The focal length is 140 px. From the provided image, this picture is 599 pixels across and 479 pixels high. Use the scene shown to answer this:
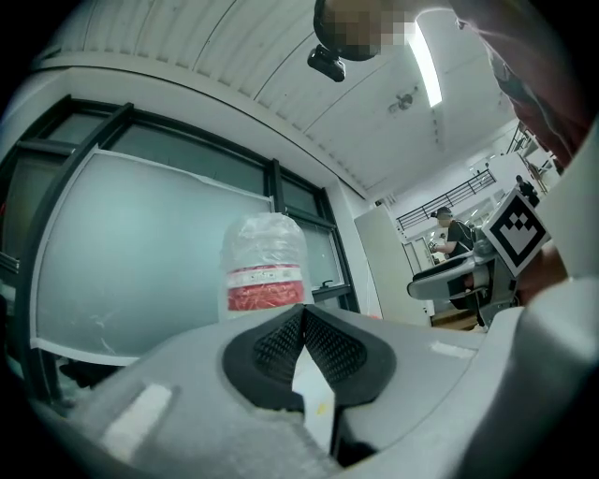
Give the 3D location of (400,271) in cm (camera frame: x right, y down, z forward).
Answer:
(102.0, 36.2, 130.0)

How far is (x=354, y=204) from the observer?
7.165ft

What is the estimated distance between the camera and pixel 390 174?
257.5 cm

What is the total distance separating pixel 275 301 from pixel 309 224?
1.408m

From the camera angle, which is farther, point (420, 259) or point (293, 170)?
point (293, 170)

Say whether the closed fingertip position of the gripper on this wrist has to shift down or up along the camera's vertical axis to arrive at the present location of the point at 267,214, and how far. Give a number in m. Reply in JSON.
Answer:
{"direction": "up", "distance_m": 0.114}

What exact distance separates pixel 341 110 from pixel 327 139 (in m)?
0.447

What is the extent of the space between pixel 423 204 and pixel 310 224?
323.57 inches

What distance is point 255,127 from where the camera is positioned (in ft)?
3.918

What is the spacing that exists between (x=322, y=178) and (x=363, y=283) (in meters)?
1.606

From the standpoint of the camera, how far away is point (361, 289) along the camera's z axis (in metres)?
1.563

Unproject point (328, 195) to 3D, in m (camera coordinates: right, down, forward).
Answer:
(0.414, -0.664, 2.189)

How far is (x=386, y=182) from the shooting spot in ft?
8.892

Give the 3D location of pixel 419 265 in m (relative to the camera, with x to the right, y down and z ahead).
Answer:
(1.345, 0.321, 1.348)

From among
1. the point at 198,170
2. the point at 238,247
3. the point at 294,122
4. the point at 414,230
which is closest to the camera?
the point at 238,247

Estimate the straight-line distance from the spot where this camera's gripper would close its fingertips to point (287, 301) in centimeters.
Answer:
22.6

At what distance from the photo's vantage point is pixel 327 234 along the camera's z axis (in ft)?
6.254

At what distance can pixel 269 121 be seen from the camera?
1251 millimetres

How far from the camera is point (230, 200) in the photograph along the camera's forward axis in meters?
1.057

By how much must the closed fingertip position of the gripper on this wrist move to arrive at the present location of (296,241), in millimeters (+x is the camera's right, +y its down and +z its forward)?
(-27, -41, 281)

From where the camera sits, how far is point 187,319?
57.1 cm

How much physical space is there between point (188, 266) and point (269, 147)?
144.5 centimetres

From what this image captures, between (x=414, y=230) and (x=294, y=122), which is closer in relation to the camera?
(x=294, y=122)

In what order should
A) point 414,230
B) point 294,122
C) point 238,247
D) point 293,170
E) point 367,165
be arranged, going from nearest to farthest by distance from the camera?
point 238,247, point 294,122, point 293,170, point 367,165, point 414,230

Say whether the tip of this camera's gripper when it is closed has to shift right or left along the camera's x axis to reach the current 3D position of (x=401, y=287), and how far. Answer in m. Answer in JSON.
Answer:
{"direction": "right", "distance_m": 1.013}

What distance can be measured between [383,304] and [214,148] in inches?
96.57

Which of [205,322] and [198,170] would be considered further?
[198,170]
